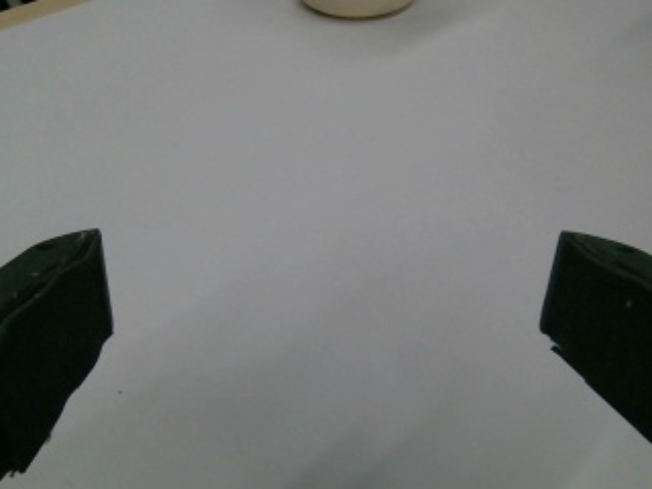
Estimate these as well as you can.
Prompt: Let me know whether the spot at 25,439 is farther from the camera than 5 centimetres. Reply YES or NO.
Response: YES

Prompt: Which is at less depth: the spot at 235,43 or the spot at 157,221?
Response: the spot at 157,221

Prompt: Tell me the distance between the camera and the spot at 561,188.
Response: approximately 22.3 centimetres

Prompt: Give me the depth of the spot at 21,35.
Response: approximately 32.7 centimetres

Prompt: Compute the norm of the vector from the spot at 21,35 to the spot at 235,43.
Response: approximately 17.3 centimetres

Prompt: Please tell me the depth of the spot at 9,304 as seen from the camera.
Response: approximately 6.2 centimetres

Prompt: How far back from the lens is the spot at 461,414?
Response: approximately 15.4 centimetres

